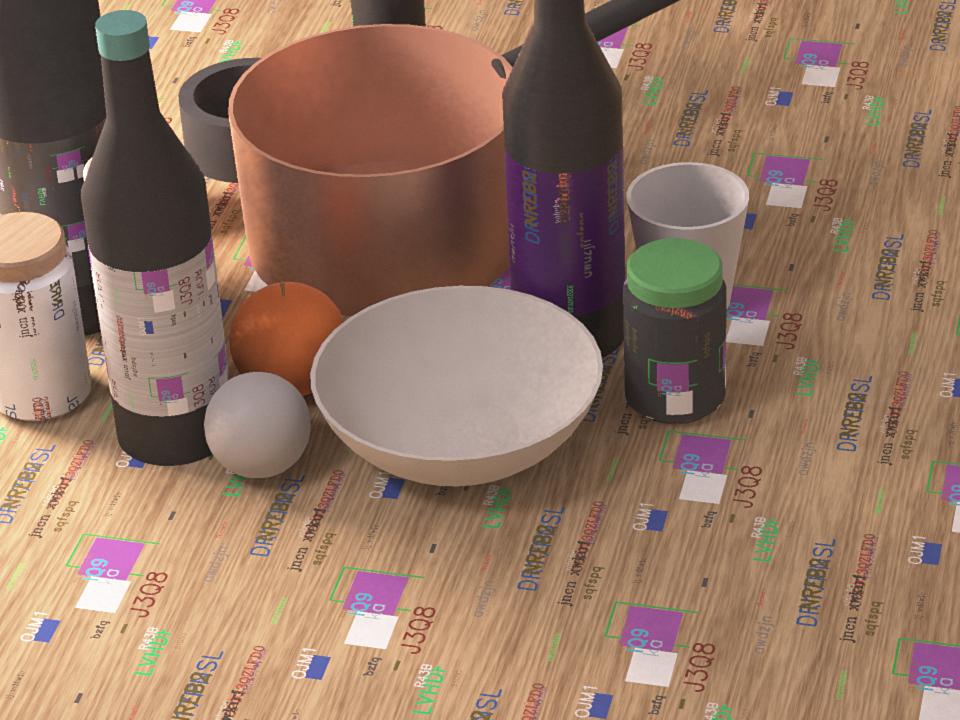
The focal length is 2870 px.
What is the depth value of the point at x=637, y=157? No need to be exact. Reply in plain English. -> Around 2.1 m.
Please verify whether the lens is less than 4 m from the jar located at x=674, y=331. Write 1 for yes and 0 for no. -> 1
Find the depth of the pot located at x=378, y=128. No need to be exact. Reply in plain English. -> 2.1 m, roughly.
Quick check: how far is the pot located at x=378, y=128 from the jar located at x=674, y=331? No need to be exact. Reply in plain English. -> They're about 0.4 m apart.
